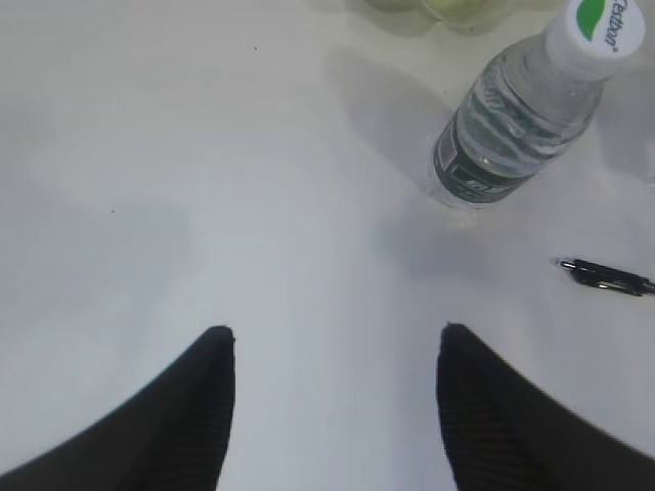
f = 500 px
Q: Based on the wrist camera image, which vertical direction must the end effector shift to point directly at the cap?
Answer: Up.
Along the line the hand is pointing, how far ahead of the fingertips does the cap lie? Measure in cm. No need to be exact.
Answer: 10 centimetres.
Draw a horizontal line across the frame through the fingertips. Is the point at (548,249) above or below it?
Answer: Above.
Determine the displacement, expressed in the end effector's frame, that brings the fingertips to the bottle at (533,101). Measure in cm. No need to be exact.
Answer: Right: 9 centimetres, then up: 4 centimetres, then forward: 13 centimetres.
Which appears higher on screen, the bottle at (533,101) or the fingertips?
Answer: The bottle at (533,101).
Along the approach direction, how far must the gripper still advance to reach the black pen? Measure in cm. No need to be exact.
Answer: 21 centimetres.
